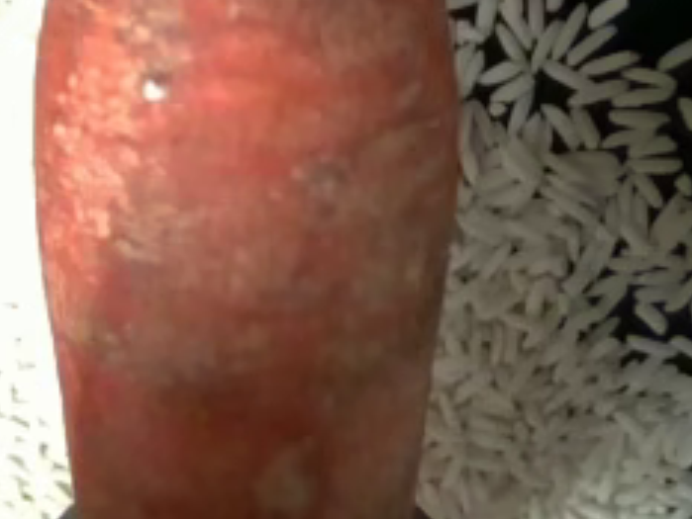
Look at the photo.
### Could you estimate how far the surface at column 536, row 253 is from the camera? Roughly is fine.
128 mm

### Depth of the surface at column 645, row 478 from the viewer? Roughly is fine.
144 mm

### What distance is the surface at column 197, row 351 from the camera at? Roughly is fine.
61 mm

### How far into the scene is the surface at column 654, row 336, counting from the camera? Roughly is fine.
134 mm

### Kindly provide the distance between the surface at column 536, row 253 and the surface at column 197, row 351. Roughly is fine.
75 mm

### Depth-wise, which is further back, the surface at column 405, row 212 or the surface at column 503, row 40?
the surface at column 503, row 40

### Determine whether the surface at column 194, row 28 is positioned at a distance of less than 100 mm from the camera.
yes

